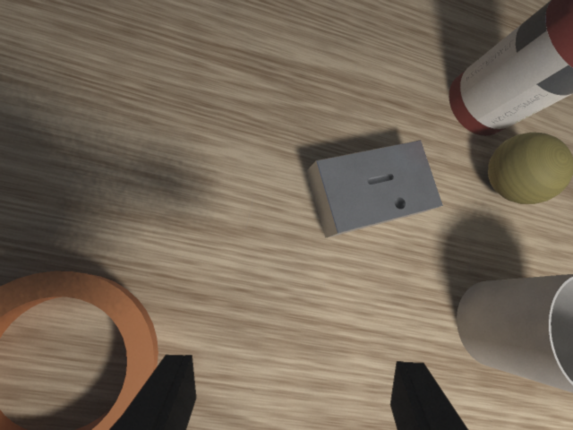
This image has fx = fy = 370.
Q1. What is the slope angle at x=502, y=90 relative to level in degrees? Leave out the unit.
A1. 90

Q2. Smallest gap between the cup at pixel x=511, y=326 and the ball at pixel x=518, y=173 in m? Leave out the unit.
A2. 0.060

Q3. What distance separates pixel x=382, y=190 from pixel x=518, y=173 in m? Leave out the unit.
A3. 0.106

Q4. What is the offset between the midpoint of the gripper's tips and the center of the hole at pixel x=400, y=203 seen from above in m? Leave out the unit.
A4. 0.139

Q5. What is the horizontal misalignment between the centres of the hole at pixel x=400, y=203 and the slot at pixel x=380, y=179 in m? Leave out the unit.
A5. 0.022

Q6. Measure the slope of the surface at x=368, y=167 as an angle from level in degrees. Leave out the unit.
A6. 0

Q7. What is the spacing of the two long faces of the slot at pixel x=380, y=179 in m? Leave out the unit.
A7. 0.005

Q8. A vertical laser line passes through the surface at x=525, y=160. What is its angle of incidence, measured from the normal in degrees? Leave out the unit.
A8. 50

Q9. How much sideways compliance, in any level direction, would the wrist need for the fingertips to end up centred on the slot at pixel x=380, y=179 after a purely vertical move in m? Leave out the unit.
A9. 0.141

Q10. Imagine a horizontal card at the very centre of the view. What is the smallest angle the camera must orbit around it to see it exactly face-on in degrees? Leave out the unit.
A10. 18

